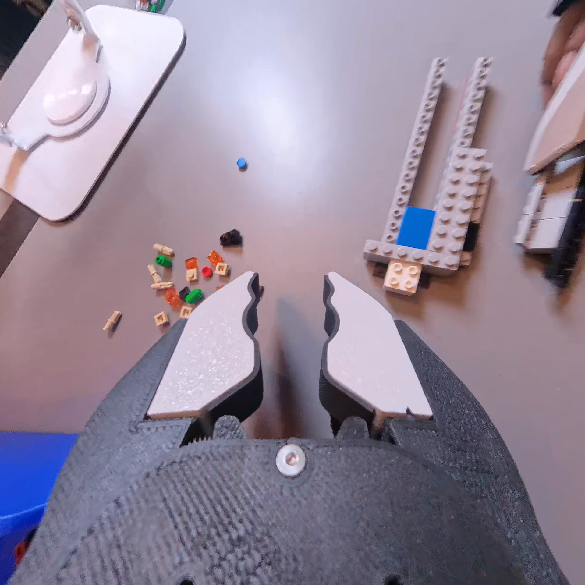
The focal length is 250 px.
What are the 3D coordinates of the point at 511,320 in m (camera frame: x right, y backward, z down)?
(0.119, -0.133, 0.015)

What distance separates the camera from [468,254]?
137mm

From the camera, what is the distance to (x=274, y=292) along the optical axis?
0.551 ft

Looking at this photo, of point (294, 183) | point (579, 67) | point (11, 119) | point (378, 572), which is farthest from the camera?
point (11, 119)

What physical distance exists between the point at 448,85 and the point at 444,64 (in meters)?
0.01

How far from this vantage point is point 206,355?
0.256 ft

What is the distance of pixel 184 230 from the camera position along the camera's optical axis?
19.5 cm

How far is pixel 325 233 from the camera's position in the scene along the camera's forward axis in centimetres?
16.8

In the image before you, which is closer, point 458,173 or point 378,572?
point 378,572

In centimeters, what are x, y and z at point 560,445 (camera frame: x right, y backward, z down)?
(12.9, -11.9, 7.4)

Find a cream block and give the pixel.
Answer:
(402, 279)

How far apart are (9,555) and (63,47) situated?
1.542ft

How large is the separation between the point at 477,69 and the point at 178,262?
234mm

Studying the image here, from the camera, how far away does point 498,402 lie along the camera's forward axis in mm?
128

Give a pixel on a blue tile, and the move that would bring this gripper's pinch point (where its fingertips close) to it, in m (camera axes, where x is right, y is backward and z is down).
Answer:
(415,227), offset (0.070, 0.006, -0.028)

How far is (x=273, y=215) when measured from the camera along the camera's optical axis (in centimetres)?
17.9

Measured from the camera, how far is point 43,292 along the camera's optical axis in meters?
0.22

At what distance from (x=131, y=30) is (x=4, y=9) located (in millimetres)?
1735

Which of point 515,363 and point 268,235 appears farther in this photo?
point 268,235
